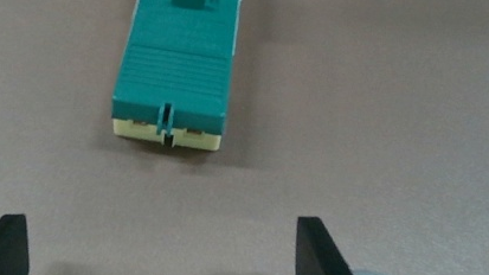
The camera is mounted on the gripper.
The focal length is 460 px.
distance, fingertips to the switch at (185, 34)	8.0 centimetres
